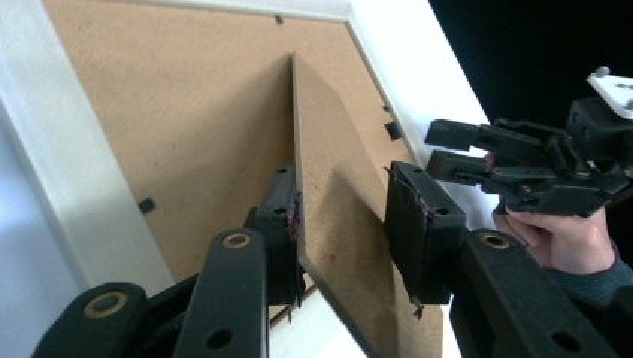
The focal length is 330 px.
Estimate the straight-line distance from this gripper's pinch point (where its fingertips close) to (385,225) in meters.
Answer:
0.017

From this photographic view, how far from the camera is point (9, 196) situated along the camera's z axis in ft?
0.360

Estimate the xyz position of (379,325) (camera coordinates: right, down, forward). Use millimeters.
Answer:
(14, 33, 73)

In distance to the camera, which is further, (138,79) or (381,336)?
(138,79)

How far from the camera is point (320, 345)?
16.7cm

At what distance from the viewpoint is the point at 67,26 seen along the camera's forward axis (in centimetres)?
13.1

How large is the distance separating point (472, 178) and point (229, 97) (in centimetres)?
18.1

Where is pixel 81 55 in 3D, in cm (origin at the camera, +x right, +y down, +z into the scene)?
(-9.6, -5.0, 13.1)

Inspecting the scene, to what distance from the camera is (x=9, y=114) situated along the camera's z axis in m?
0.110

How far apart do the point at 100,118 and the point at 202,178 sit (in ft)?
0.152

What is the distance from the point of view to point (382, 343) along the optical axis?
70mm

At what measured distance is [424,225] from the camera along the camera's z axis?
0.246ft

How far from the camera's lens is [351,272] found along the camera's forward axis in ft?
0.260

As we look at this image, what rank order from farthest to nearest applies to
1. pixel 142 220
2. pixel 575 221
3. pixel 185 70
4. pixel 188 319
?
pixel 575 221
pixel 185 70
pixel 142 220
pixel 188 319

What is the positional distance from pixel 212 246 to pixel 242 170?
0.101 meters

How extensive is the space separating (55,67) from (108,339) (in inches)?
4.81

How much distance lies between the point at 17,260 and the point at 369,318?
115 millimetres

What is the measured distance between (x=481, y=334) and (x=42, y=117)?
15.0cm

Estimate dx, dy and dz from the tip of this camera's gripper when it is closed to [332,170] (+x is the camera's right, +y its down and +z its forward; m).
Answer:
(-0.004, -0.011, 0.005)

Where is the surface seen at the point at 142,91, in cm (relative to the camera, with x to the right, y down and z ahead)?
(-7.7, -3.9, 14.3)

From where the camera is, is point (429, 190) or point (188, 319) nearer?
point (188, 319)

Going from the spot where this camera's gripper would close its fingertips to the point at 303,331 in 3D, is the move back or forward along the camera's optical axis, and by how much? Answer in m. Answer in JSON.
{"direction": "forward", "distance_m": 0.049}

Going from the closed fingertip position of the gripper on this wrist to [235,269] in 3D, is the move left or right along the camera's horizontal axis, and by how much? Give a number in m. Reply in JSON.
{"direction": "left", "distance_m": 0.025}

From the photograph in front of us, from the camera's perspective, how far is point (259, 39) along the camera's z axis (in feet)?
0.655

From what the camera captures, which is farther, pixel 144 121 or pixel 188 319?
pixel 144 121

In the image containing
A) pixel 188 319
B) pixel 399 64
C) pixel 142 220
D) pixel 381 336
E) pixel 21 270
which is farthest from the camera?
pixel 399 64

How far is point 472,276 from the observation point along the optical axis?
0.065 m
